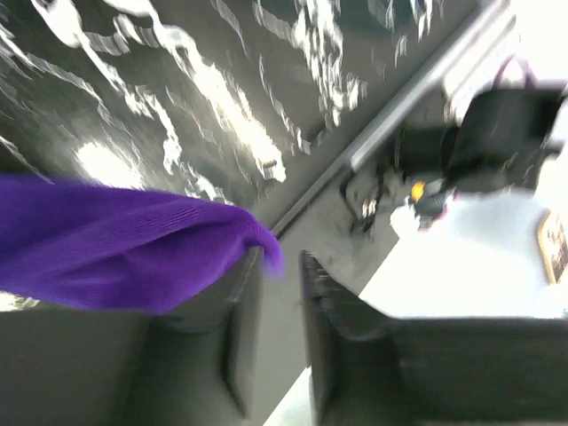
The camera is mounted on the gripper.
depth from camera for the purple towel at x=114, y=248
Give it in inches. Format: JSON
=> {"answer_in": 8.5}
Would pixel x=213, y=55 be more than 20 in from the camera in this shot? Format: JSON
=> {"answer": false}
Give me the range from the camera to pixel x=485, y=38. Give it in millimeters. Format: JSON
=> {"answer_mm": 472}
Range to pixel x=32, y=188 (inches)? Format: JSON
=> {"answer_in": 8.3}
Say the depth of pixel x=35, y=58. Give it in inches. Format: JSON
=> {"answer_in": 8.4}
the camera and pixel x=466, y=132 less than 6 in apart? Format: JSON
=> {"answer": false}
